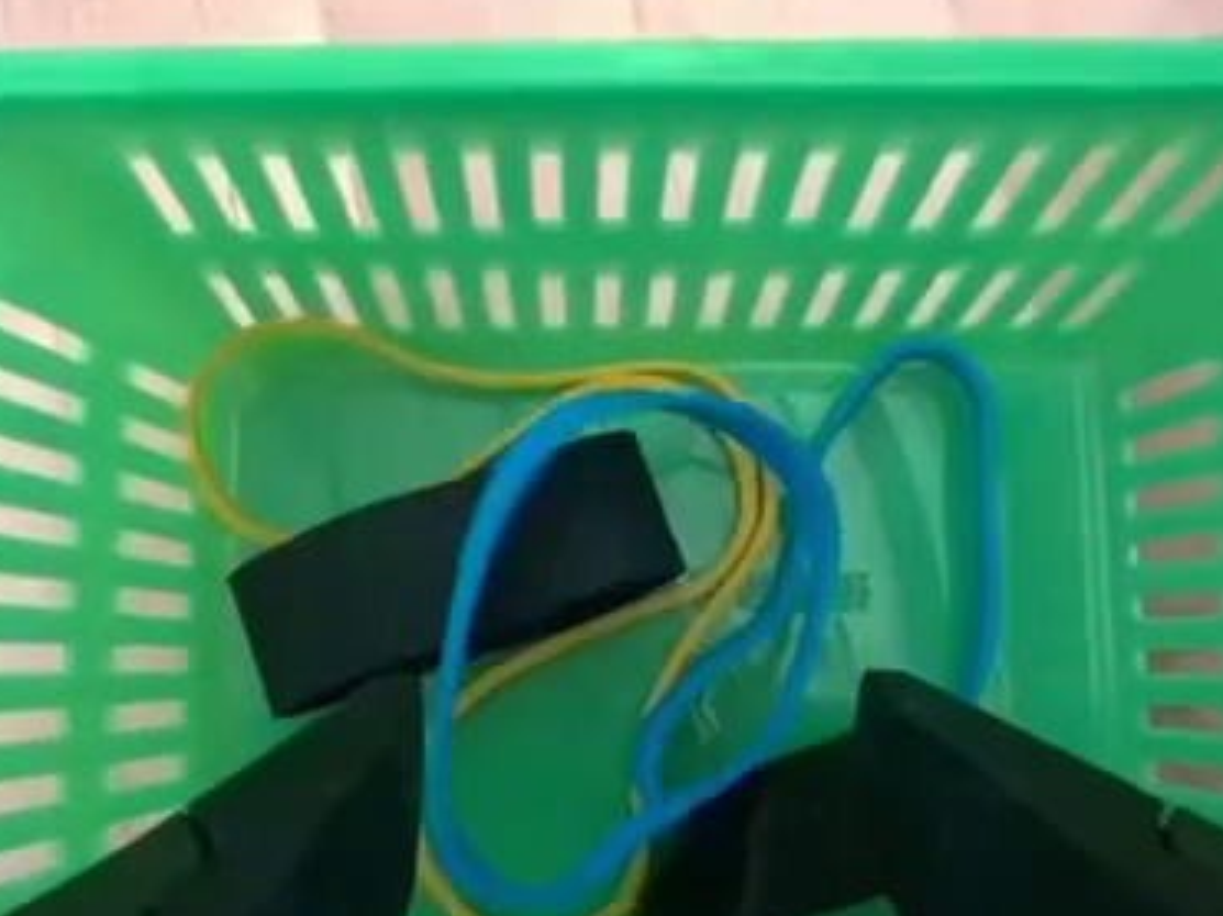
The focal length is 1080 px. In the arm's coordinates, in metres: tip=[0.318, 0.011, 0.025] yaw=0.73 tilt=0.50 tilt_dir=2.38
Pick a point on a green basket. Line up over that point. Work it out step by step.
Green basket: pixel (1221, 232)
Going straight down, the gripper lands at: (642, 714)
Error right in the image ≈ 0.064 m
Error up in the image ≈ 0.055 m
Image right, in the arm's axes = (cos(yaw), sin(yaw)) = (cos(0.73), sin(0.73)) = (0.745, 0.667)
Image up, in the arm's axes = (-sin(yaw), cos(yaw)) = (-0.667, 0.745)
Move = error right × image right + error up × image up = 0.064 × (0.745, 0.667) + 0.055 × (-0.667, 0.745) = (0.011, 0.084) m
Target = tip + move = (0.318, 0.011) + (0.011, 0.084) = (0.329, 0.095) m
Length of the move = √(0.011² + 0.084²) = 0.085 m
Lined up already (within 0.02 m)? 0.085 ≥ 0.02, so no
